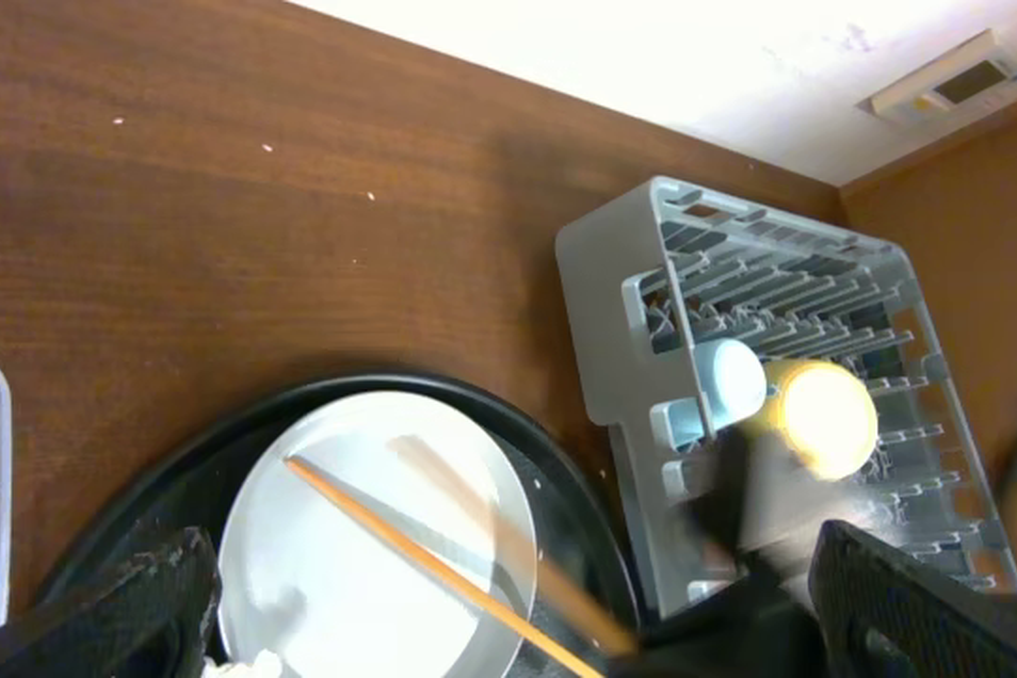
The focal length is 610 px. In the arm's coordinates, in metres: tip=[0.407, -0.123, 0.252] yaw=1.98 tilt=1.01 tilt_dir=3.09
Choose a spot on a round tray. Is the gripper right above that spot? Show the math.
Round tray: pixel (176, 498)
Where the gripper would land: (199, 581)
Error right in the picture: about -0.018 m
Error up in the picture: about 0.037 m
Picture right, in the arm's axes = (cos(yaw), sin(yaw)) = (cos(1.98), sin(1.98)) = (-0.398, 0.917)
Picture up, in the arm's axes = (-sin(yaw), cos(yaw)) = (-0.917, -0.398)
Move = error right * picture right + error up * picture up = -0.018 * (-0.398, 0.917) + 0.037 * (-0.917, -0.398) = (-0.027, -0.031) m
New position = tip + move = (0.407, -0.123) + (-0.027, -0.031) = (0.380, -0.154) m
Length of the move = sqrt((-0.027)^2 + (-0.031)^2) = 0.041 m
Lined up (within 0.02 m)? 0.041 >= 0.02, so no
